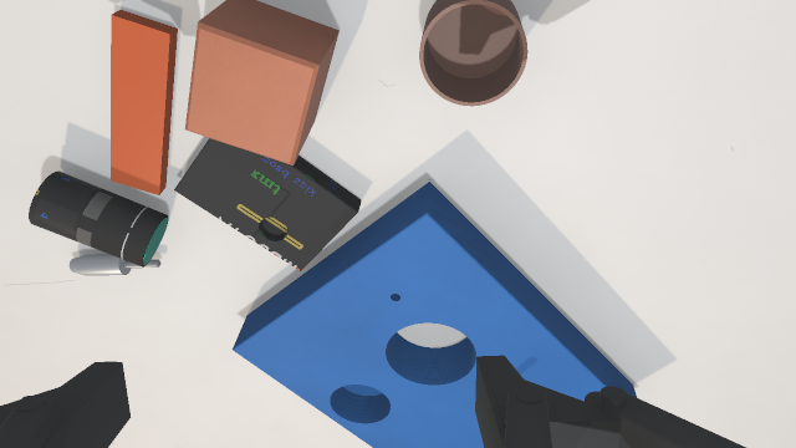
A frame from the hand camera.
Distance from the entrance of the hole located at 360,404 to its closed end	1.8 cm
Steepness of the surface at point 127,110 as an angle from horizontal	0°
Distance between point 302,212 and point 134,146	7.5 cm
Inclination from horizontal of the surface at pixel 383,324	0°
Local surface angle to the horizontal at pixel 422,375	90°
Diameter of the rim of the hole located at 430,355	4.3 cm
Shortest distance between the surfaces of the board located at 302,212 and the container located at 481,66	6.8 cm
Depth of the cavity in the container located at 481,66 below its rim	2.2 cm
